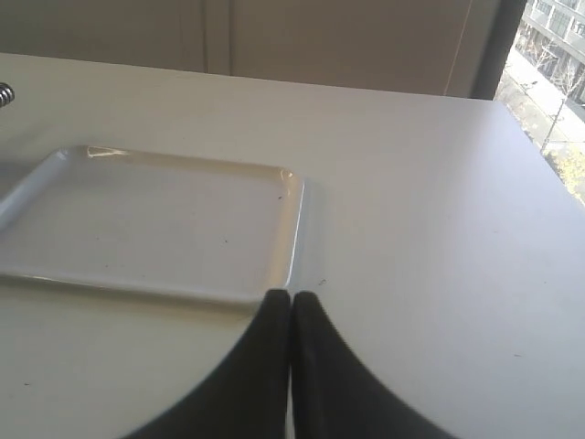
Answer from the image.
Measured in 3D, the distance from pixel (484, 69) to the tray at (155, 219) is 0.696 meters.
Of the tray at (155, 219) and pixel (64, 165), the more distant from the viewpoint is pixel (64, 165).
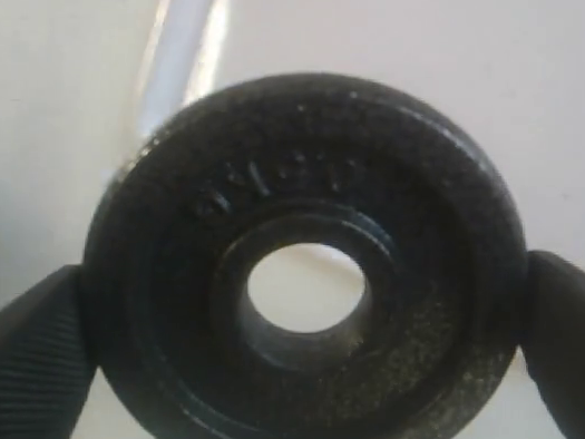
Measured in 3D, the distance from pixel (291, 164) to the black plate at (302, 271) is 0.197 meters.
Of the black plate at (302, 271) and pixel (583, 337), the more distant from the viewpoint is the black plate at (302, 271).
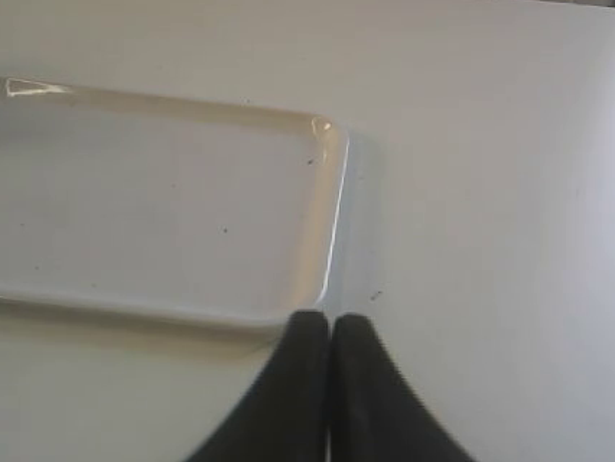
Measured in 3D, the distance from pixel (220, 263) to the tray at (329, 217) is 0.071 meters.
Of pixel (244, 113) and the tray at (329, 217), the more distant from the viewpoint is pixel (244, 113).
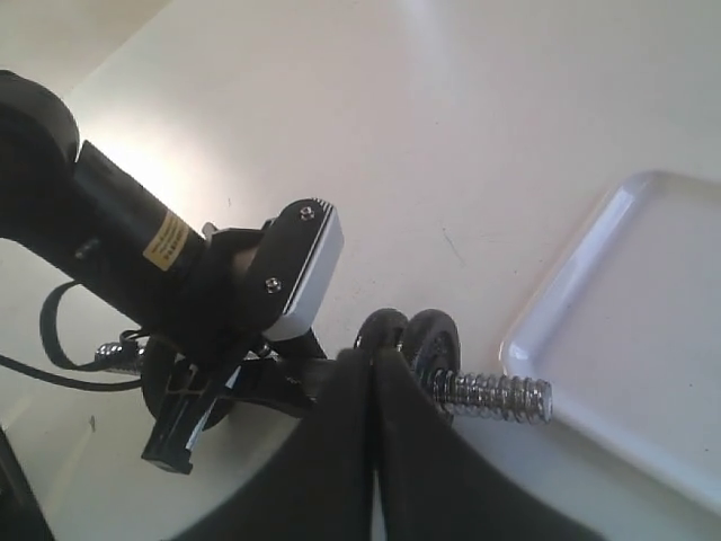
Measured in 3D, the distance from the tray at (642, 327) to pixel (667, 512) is 0.109 meters.
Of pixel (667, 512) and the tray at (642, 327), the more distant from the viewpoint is the tray at (642, 327).
